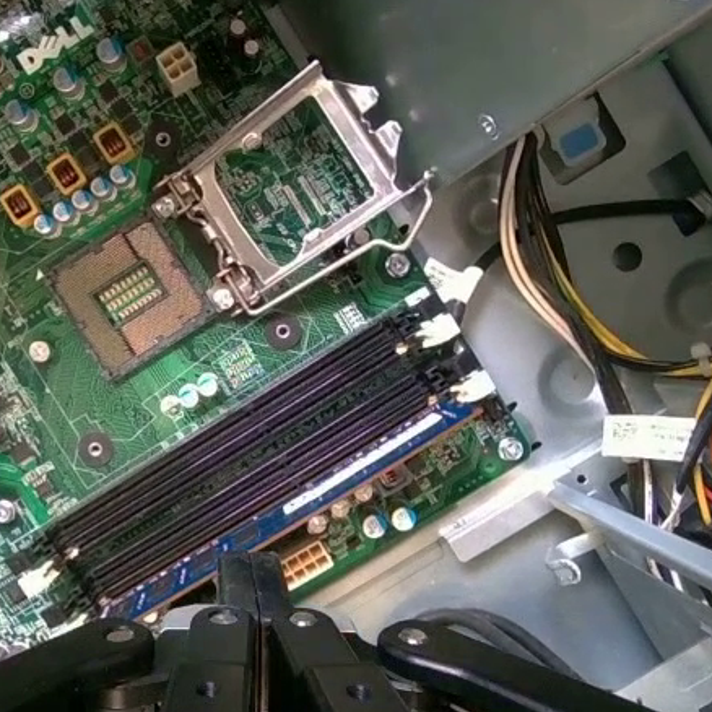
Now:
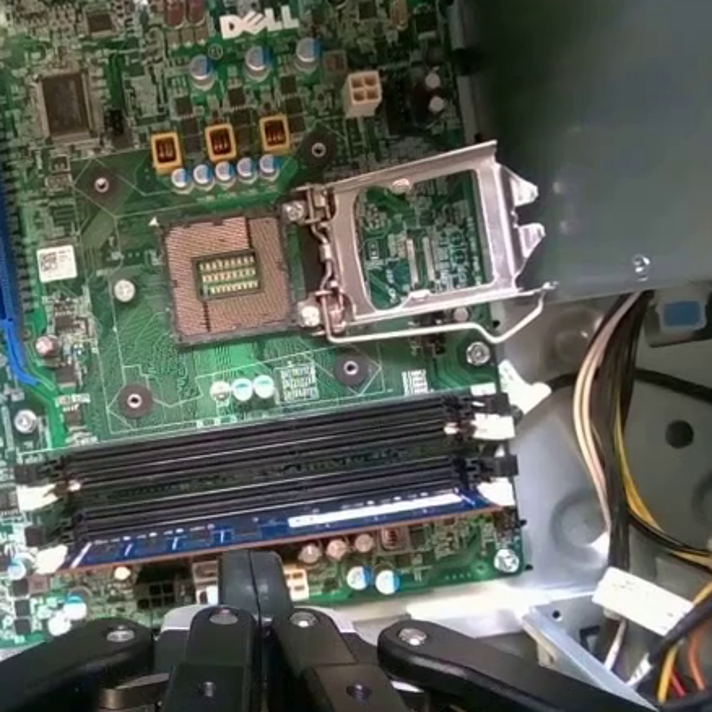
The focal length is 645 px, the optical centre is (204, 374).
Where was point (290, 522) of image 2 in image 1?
[285, 509]
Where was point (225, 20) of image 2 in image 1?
[22, 56]
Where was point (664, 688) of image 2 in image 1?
[705, 508]
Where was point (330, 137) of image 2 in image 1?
[169, 122]
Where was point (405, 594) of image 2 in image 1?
[428, 521]
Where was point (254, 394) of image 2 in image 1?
[201, 396]
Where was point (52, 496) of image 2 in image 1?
[54, 572]
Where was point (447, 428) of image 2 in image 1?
[398, 349]
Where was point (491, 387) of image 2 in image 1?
[424, 291]
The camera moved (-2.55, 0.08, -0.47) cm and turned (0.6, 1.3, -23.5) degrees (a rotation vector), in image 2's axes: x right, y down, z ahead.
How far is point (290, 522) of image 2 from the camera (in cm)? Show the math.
Same point in image 1: (285, 509)
Lens distortion: small
With the camera's turn undone = (285, 509) rotated by (-0.6, -1.3, 23.5) degrees = (209, 534)
Shift in x = 209 - 290 = -81 px
Pixels from centre = 209 - 204 = 5 px
Depth = (focal length * move right - pixels from centre * move ahead) / shift = (645 * (-2.55) - 5 * (-0.47)) / (-81) = (-1644.75 - (-2.35)) / (-81) = -1642.4 / (-81) = 20.3 cm
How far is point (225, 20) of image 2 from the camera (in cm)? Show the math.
Same point in image 1: (22, 56)
Lens distortion: small
With the camera's turn undone = (22, 56) rotated by (-0.6, -1.3, 23.5) degrees = (148, 14)
Shift in x = 148 - 225 = -77 px
Pixels from centre = 148 - 204 = -56 px
Depth = (focal length * move right - pixels from centre * move ahead) / shift = (645 * (-2.55) - (-56) * (-0.47)) / (-77) = (-1644.75 - 26.32) / (-77) = -1671.07 / (-77) = 21.7 cm
